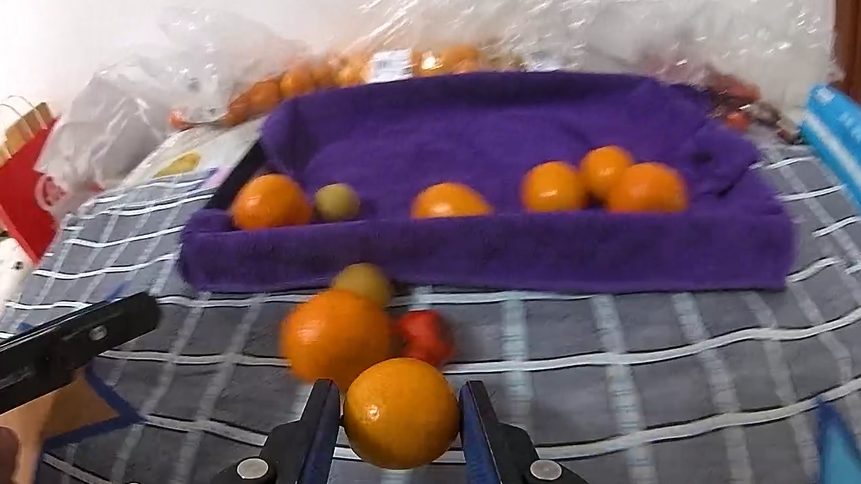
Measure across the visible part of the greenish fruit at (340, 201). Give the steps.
True size: about 2.5 cm
Edges: (315, 206), (358, 198)
Size in pixels = sqrt((358 - 315)^2 + (206 - 198)^2) = 44 px
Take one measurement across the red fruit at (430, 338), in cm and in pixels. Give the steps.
True size: about 1.9 cm
Edges: (404, 343), (452, 335)
Size in pixels = sqrt((452 - 404)^2 + (343 - 335)^2) = 49 px
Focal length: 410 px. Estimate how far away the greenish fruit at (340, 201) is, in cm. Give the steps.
Distance = focal length * true size / size in pixels = 410 * 2.5 / 44 = 23.3 cm
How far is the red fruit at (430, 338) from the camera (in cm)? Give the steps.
Distance = focal length * true size / size in pixels = 410 * 1.9 / 49 = 15.9 cm
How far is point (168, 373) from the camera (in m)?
0.181
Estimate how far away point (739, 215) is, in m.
0.141
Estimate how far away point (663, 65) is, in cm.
28.4
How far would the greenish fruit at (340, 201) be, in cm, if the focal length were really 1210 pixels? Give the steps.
Distance = focal length * true size / size in pixels = 1210 * 2.5 / 44 = 68.8 cm
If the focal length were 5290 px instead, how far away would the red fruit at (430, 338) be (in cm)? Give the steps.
Distance = focal length * true size / size in pixels = 5290 * 1.9 / 49 = 205.1 cm
